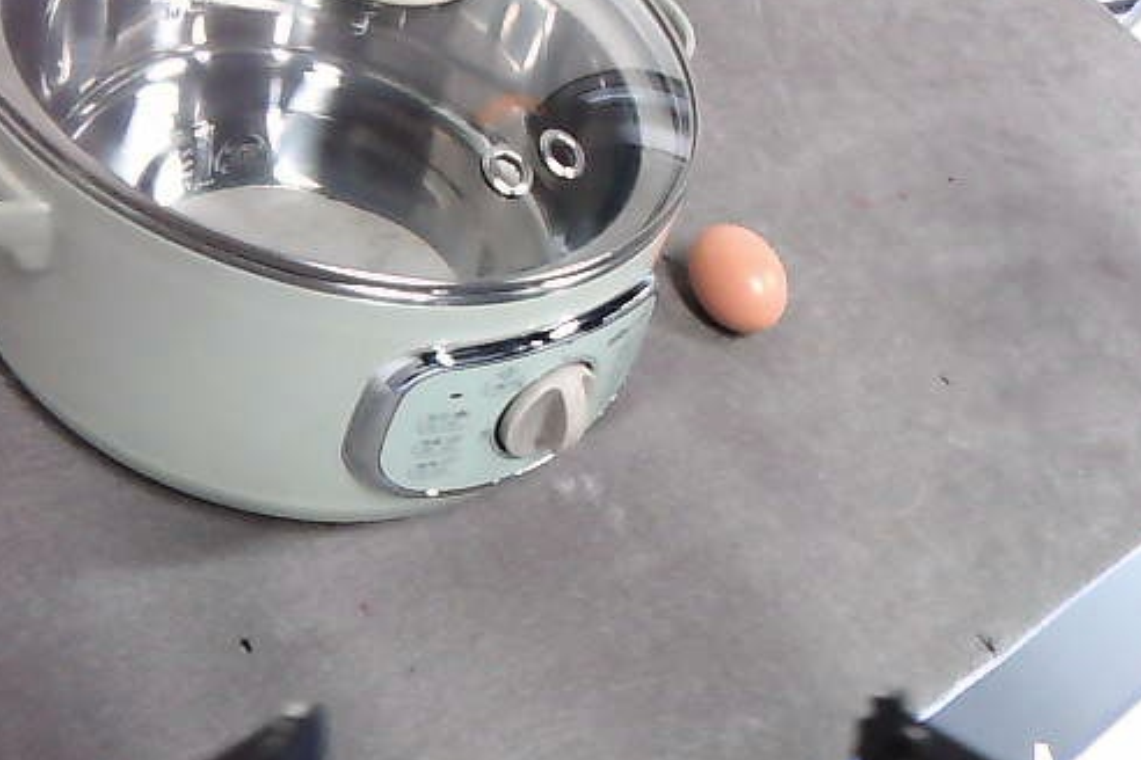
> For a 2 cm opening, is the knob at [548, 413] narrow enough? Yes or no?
no
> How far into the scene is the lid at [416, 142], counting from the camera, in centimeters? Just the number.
45.5
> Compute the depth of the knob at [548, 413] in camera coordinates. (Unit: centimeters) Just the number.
34.5
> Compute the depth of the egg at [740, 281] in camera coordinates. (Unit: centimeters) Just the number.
51.4
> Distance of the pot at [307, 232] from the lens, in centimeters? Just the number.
45.8
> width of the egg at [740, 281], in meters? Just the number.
0.047
